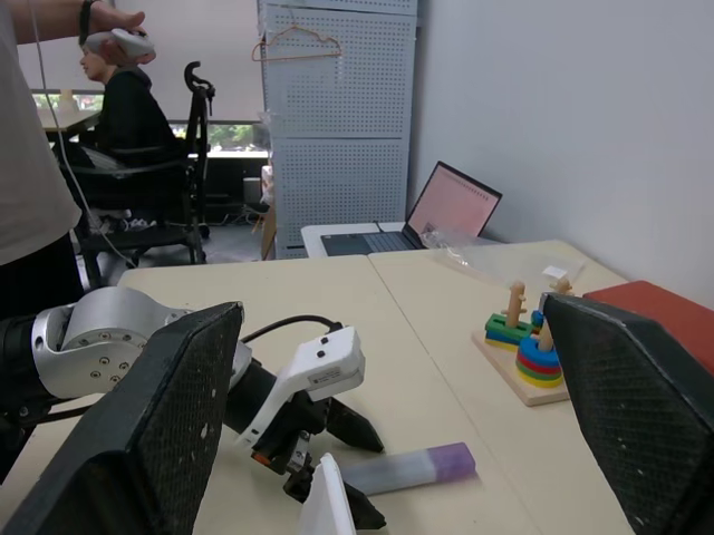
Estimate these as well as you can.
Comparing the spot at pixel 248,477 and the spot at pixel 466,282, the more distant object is the spot at pixel 466,282.
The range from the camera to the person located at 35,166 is 0.734 meters.
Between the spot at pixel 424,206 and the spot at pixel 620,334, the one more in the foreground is the spot at pixel 620,334.
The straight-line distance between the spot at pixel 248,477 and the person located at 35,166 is 0.678 meters.
